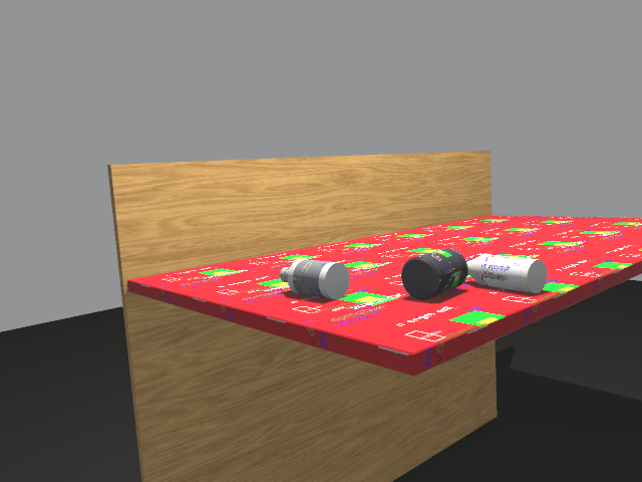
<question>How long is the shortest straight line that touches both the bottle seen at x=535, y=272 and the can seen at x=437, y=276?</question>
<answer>2.1 cm</answer>
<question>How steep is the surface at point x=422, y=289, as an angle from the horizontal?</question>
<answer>90°</answer>
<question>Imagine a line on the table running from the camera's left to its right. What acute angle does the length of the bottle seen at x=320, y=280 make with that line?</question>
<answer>44°</answer>
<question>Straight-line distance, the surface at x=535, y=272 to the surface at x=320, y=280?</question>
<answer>36.2 cm</answer>
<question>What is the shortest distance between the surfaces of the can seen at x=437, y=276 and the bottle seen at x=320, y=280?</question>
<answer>9.7 cm</answer>
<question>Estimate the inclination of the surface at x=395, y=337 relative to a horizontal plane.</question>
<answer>0°</answer>
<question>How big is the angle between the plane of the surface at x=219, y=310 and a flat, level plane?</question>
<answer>90°</answer>
